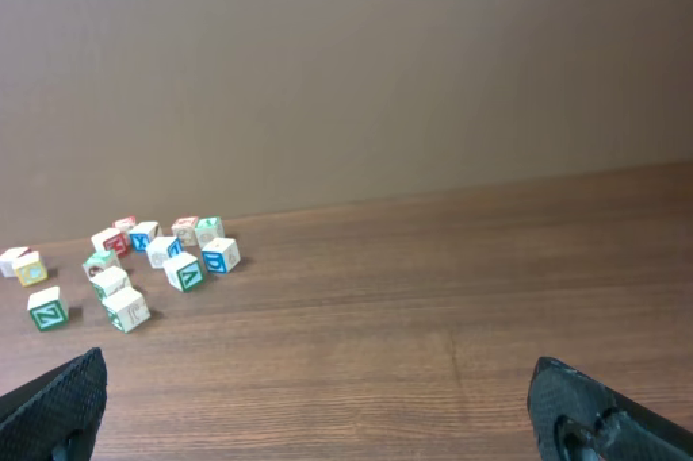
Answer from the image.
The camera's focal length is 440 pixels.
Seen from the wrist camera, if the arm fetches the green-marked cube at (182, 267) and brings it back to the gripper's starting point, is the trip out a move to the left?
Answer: yes
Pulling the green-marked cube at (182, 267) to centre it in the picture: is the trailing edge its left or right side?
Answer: left
